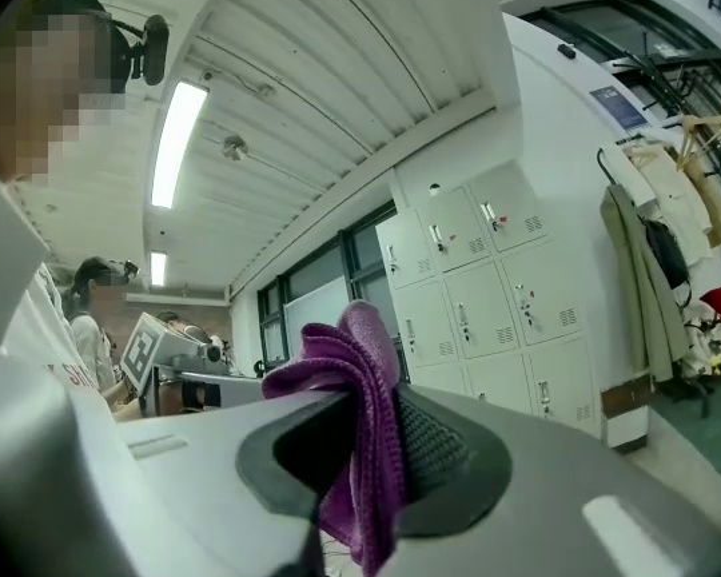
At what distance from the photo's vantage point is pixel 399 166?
1795 mm

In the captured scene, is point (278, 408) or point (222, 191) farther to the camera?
point (222, 191)

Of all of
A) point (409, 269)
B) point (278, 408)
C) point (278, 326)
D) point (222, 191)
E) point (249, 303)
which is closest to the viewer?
point (278, 408)

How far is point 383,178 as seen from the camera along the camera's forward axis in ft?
6.198

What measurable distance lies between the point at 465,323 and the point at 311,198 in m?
2.262

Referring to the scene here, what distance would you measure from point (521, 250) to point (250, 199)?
260.9 centimetres

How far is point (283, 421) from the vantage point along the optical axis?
0.066 m

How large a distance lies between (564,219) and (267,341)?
470.5 cm

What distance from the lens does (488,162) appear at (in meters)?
1.243

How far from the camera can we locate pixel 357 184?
2.039m

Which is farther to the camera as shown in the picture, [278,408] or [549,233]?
[549,233]

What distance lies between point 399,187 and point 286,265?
2.413 metres

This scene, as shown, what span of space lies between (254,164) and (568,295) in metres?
2.546

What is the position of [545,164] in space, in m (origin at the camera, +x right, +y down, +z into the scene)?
(1.290, -0.887, 0.952)

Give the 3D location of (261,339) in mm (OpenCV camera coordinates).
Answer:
(-2103, 1076, 4030)

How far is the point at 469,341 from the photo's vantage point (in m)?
0.888

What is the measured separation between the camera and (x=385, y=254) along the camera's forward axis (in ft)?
4.076

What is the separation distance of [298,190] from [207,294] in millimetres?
3725

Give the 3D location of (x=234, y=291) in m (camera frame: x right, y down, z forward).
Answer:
(-2.927, 0.082, 4.355)

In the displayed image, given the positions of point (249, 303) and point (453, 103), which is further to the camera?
point (249, 303)

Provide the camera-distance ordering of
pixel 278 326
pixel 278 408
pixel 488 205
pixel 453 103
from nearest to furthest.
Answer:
1. pixel 278 408
2. pixel 488 205
3. pixel 453 103
4. pixel 278 326

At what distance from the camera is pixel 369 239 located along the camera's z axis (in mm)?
2487

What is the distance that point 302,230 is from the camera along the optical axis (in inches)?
104.41
